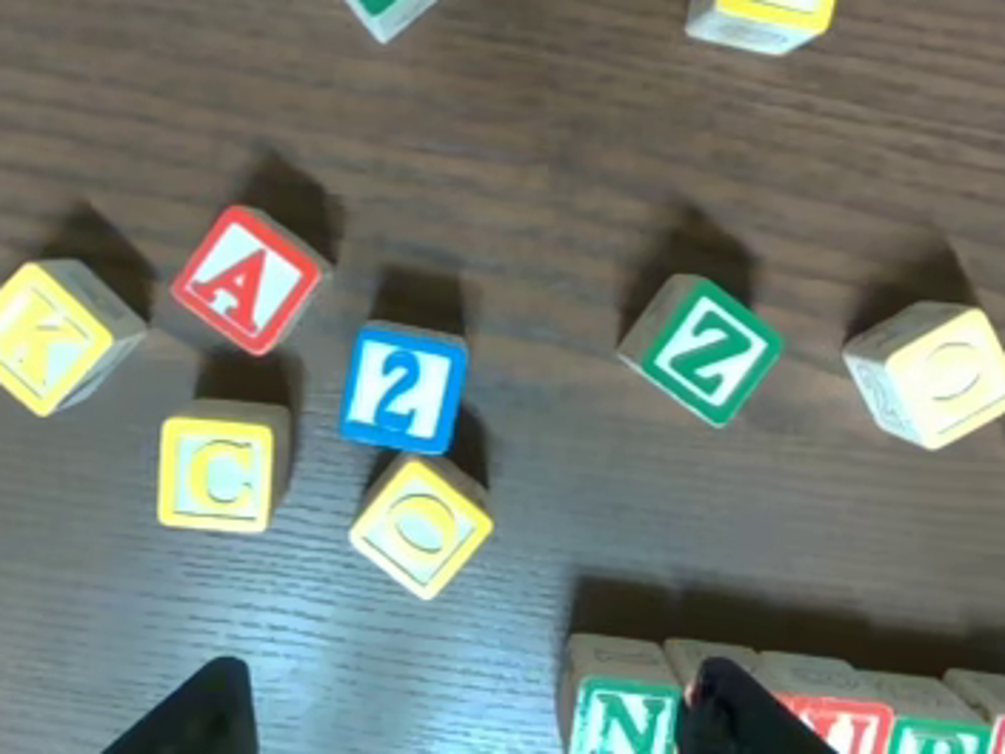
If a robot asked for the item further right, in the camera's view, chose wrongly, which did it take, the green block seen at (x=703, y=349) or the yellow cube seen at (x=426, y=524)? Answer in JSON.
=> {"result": "the yellow cube"}
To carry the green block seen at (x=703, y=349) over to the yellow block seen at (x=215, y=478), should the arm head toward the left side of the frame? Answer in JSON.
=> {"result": "yes"}
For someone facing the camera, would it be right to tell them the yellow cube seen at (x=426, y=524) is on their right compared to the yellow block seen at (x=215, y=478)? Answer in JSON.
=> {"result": "no"}
